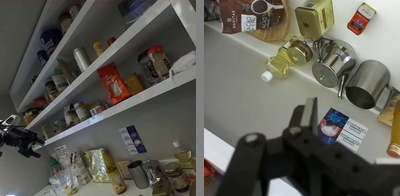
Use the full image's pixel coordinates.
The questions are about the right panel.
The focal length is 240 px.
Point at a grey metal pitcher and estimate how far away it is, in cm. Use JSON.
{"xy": [370, 76], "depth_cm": 70.2}
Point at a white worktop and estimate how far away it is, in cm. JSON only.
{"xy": [397, 38], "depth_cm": 66.6}
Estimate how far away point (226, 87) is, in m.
0.767
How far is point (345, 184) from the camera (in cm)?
8.2
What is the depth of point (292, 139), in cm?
11.0
